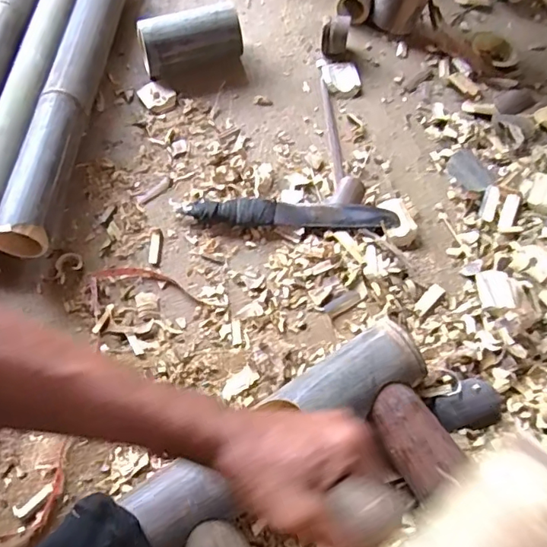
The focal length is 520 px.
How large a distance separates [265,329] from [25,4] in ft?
1.918

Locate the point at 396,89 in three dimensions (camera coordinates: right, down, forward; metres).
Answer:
(0.181, -0.273, 0.768)

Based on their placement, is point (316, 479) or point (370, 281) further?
point (370, 281)

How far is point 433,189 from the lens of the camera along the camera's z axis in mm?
699

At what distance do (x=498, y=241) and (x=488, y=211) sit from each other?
0.137 feet

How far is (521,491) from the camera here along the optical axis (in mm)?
244

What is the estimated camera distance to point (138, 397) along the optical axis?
32.7 cm

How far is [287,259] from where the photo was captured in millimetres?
643

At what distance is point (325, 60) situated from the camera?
78.1 cm

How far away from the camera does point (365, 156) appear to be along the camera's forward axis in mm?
710

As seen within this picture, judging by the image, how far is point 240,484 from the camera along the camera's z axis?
0.328 m

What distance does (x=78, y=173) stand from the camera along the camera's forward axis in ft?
2.195

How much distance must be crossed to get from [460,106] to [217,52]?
36.0 centimetres

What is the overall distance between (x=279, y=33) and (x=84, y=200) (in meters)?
0.408

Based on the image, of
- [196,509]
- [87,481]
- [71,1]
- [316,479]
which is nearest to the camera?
[316,479]

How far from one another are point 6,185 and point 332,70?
48.3 centimetres

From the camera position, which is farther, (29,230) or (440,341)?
(440,341)

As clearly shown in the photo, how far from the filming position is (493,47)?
31.33 inches

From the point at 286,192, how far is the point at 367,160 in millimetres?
123

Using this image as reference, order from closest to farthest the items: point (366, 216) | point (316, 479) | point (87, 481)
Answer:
point (316, 479), point (87, 481), point (366, 216)

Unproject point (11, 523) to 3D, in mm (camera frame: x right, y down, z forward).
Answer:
(-254, 242, 492)

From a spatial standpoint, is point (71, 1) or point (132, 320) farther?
point (71, 1)

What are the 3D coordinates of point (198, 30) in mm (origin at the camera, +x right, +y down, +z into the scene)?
(-106, -341, 709)
